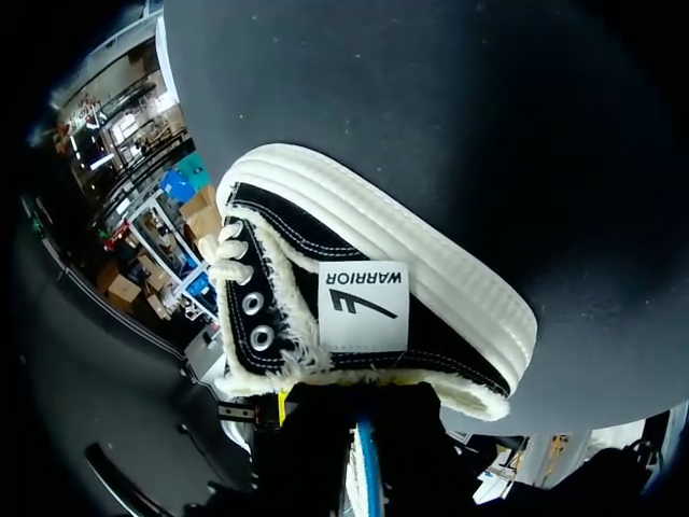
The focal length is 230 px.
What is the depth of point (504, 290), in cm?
9.0
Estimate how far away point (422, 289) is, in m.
0.089
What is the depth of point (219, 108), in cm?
14.6
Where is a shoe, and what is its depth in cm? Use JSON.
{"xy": [297, 212], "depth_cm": 10.5}
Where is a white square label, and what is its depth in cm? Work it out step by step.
Location: (362, 295)
Edges: (363, 261), (363, 352)
Size in the image = 352 − 261 = 91 px
Actual size ≈ 3.6 cm
Distance from the camera = focal length × actual size / size in the image = 230 × 3.6 / 91 = 9.1 cm
